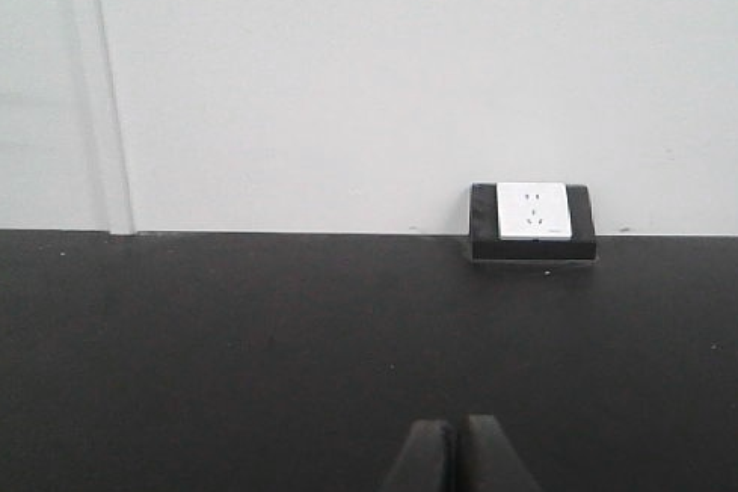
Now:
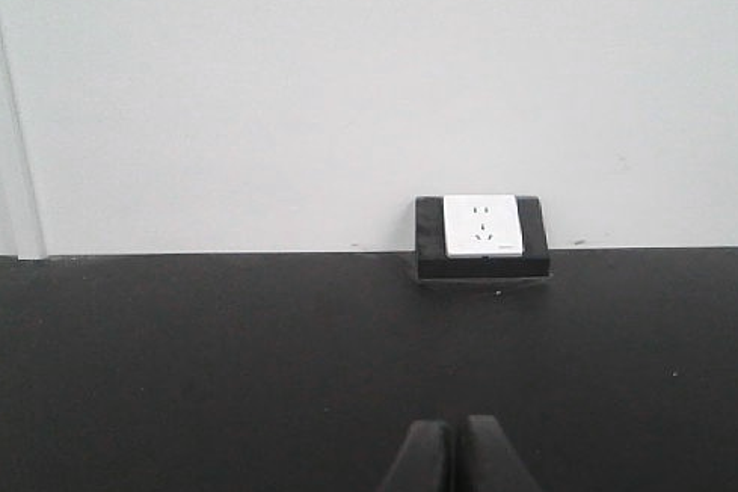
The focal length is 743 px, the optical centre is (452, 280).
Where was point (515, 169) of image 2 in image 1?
[564, 158]
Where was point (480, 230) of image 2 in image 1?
[531, 215]
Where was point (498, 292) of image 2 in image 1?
[547, 272]
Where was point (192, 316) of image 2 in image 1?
[267, 286]
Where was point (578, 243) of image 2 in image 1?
[624, 230]
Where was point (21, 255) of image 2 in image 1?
[113, 231]
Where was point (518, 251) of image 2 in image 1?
[566, 235]
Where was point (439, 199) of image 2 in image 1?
[493, 186]
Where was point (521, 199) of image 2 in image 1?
[570, 188]
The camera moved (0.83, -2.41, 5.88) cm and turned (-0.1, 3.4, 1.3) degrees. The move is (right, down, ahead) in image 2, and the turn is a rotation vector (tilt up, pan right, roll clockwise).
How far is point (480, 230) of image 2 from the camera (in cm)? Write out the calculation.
In image 1: (531, 215)
Lens distortion: small
Without the rotation = (531, 215) rotated by (0.1, -3.4, -1.3) degrees = (485, 213)
Parallax in y = 213 - 230 = -17 px
Pixels from centre = 213 - 280 = -67 px
Depth = (focal length · move down - pixels from centre · move ahead) / parallax = (743 · (-2.41) - (-67) · 5.88) / (-17) = (-1790.63 - (-393.96)) / (-17) = -1396.67 / (-17) = 82.2 cm
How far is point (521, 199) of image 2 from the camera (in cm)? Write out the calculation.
In image 1: (570, 188)
Lens distortion: small
Without the rotation = (570, 188) rotated by (0.1, -3.4, -1.3) degrees = (523, 185)
Parallax in y = 185 - 199 = -14 px
Pixels from centre = 185 - 280 = -95 px
Depth = (focal length · move down - pixels from centre · move ahead) / parallax = (743 · (-2.41) - (-95) · 5.88) / (-14) = (-1790.63 - (-558.6)) / (-14) = -1232.03 / (-14) = 88.0 cm
